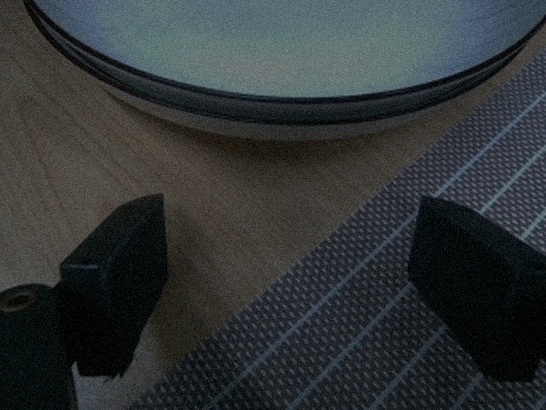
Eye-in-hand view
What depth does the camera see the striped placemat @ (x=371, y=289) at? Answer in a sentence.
From the viewpoint of this photo, the striped placemat @ (x=371, y=289) is 10.4 cm away.

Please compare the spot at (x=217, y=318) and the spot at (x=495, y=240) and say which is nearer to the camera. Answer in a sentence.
When the spot at (x=217, y=318) and the spot at (x=495, y=240) are compared by distance to the camera, the closer is the spot at (x=495, y=240).

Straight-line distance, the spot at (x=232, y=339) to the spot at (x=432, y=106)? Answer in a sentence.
The direct distance between the spot at (x=232, y=339) and the spot at (x=432, y=106) works out to 7.8 cm.

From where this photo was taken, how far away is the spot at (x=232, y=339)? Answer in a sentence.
The camera is separated from the spot at (x=232, y=339) by 9.5 cm.

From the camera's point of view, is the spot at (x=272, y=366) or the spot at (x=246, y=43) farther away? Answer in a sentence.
As for the spot at (x=246, y=43) and the spot at (x=272, y=366), the farther away is the spot at (x=246, y=43).

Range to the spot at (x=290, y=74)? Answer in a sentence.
The distance between the lens and the spot at (x=290, y=74) is 12.4 cm.

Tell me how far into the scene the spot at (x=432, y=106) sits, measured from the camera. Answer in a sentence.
In this image, the depth of the spot at (x=432, y=106) is roughly 9.6 cm.

